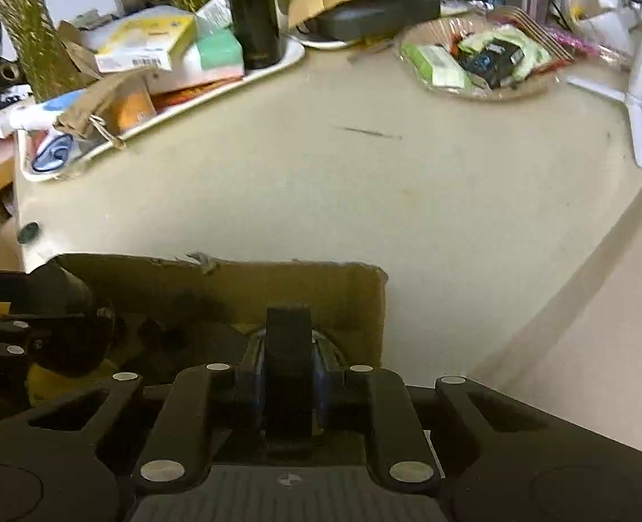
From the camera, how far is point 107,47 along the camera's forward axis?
1.492ft

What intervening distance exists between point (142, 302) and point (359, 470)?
0.252 metres

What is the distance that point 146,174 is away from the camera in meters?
0.435

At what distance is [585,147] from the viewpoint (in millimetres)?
416

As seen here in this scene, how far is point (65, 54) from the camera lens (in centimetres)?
49.8

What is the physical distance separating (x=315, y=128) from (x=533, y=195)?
24.6 cm

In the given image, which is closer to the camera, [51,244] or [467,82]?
[51,244]

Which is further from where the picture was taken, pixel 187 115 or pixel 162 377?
pixel 187 115

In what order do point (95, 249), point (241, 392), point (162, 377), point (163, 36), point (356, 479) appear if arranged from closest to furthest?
point (356, 479), point (241, 392), point (162, 377), point (95, 249), point (163, 36)

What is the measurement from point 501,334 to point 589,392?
0.107 m

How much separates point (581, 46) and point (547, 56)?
120 millimetres

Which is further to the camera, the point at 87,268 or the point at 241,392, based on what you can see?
the point at 87,268

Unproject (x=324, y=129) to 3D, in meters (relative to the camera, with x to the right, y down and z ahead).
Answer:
(0.005, -0.146, 0.457)

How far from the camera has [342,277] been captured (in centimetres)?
24.7

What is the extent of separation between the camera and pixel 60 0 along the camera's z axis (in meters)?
0.770

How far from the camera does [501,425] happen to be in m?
0.074

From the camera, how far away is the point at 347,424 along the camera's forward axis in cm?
9.0

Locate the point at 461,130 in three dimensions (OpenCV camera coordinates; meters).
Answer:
(0.158, -0.144, 0.440)

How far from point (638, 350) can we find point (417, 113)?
35.0cm

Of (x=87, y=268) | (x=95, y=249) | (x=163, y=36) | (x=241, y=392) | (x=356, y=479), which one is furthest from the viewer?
(x=163, y=36)

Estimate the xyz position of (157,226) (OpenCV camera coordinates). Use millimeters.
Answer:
(-156, -33, 383)

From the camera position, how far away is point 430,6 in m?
0.554

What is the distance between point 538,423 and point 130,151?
510mm
